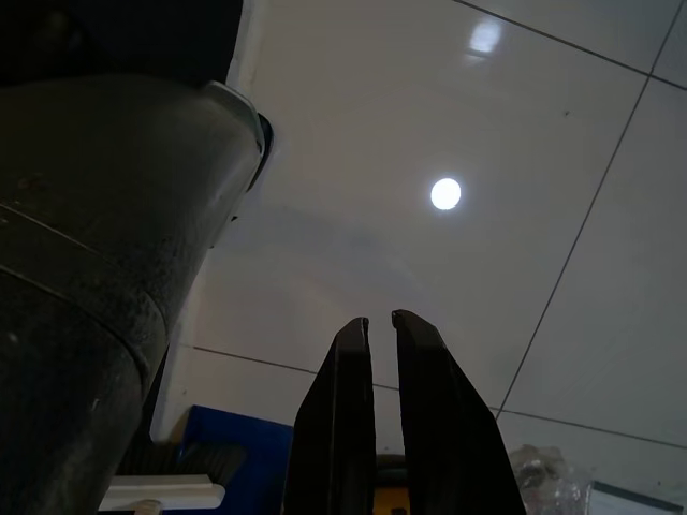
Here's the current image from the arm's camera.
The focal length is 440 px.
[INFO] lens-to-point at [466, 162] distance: 62.6 cm
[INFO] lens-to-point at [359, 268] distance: 65.8 cm
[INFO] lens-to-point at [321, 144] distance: 59.8 cm
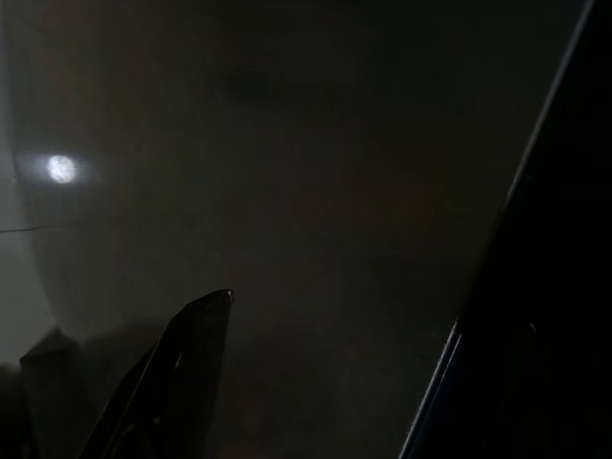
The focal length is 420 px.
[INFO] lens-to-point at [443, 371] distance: 10.3 cm
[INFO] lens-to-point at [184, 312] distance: 9.2 cm
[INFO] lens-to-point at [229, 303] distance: 11.1 cm
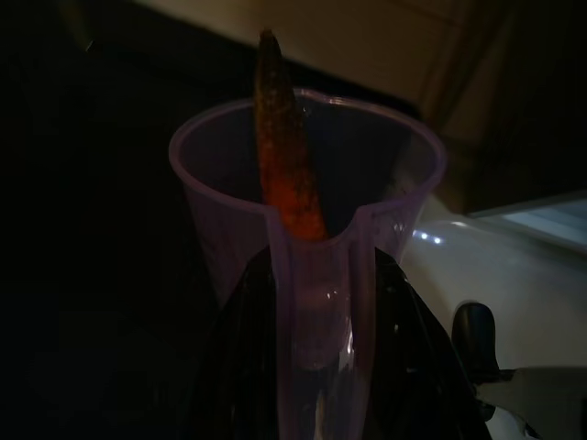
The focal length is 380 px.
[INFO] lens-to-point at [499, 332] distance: 67.3 cm
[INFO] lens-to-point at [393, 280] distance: 8.1 cm
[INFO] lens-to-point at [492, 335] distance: 62.2 cm
